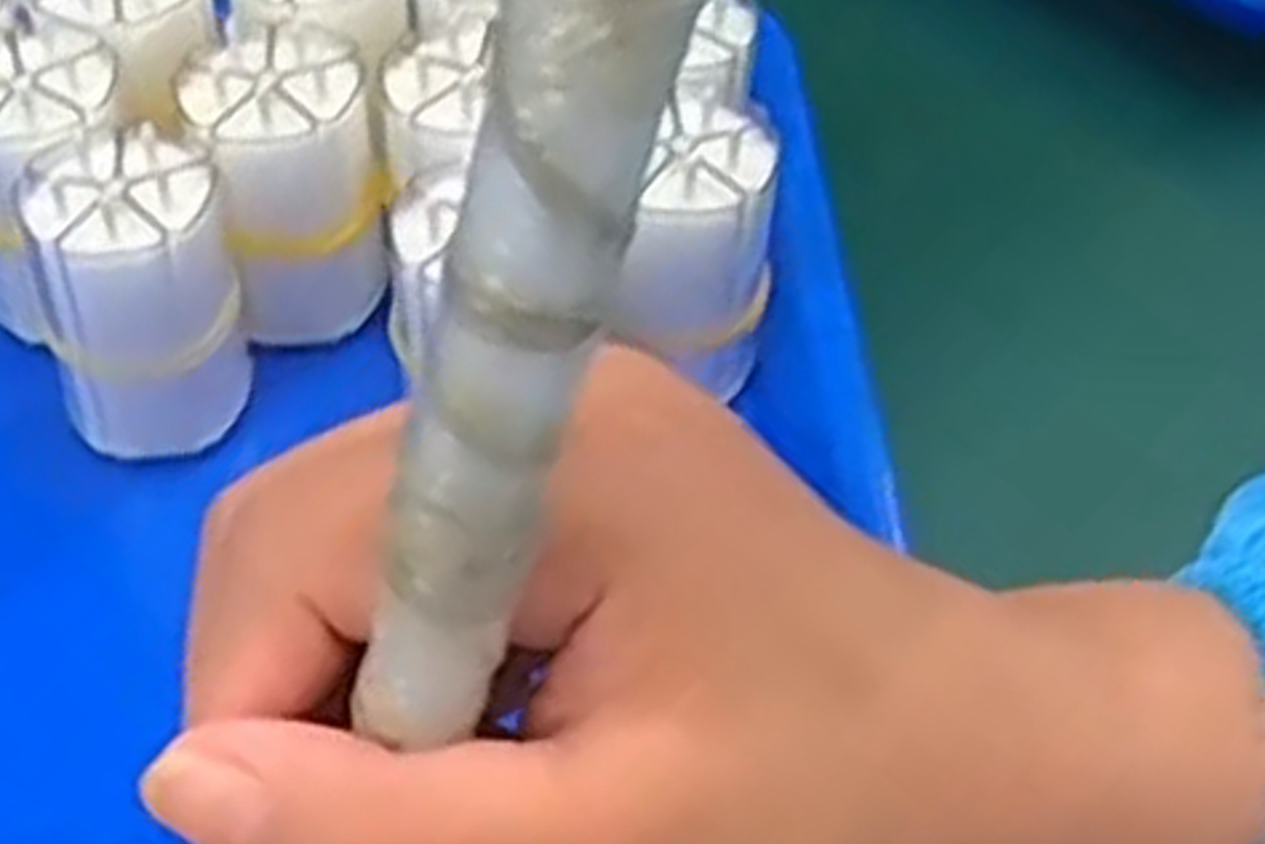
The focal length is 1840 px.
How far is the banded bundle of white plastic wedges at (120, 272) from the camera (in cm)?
36.8
